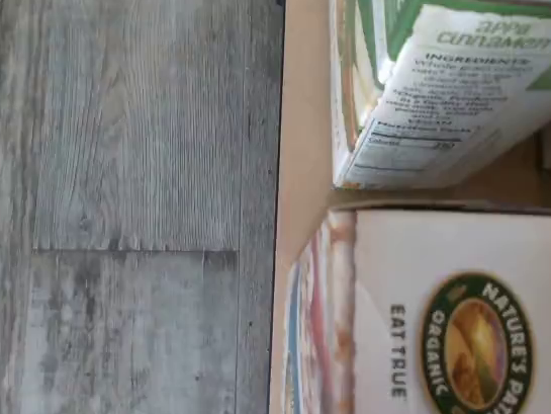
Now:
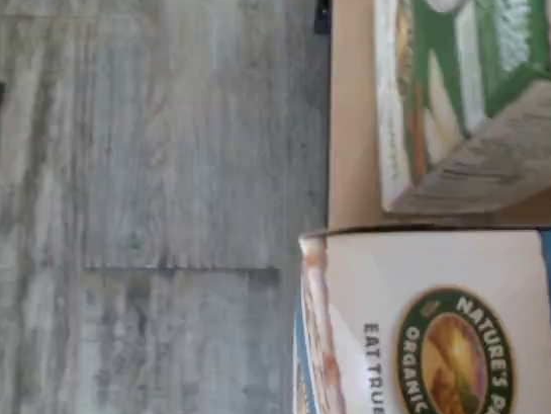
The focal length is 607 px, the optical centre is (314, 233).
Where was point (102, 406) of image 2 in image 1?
[48, 393]
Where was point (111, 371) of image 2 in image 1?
[58, 357]
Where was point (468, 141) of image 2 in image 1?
[383, 93]
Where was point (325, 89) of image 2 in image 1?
hidden
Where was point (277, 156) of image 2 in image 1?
[236, 134]
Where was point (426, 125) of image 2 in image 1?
[354, 83]
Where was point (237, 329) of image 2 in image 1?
[190, 314]
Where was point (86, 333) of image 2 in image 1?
[33, 317]
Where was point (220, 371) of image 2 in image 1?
[173, 358]
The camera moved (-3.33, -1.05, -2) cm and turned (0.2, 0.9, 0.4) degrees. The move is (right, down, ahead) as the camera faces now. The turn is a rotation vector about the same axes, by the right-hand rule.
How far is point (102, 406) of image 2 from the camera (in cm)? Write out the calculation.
In image 1: (48, 393)
Lens distortion: small
With the camera's turn undone = (48, 393) rotated by (-0.2, -0.9, -0.4) degrees = (37, 398)
Parallax in x = 37 - 102 = -65 px
Pixels from centre = 37 - 314 = -277 px
Depth = (focal length * move right - pixels from centre * move ahead) / parallax = (607 * (-3.33) - (-277) * (-2)) / (-65) = (-2021.31 - 554) / (-65) = -2575.31 / (-65) = 39.6 cm
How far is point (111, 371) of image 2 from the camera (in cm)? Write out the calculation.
In image 1: (58, 357)
Lens distortion: small
With the camera's turn undone = (58, 357) rotated by (-0.2, -0.9, -0.4) degrees = (47, 362)
Parallax in x = 47 - 111 = -64 px
Pixels from centre = 47 - 314 = -267 px
Depth = (focal length * move right - pixels from centre * move ahead) / parallax = (607 * (-3.33) - (-267) * (-2)) / (-64) = (-2021.31 - 534) / (-64) = -2555.31 / (-64) = 39.9 cm
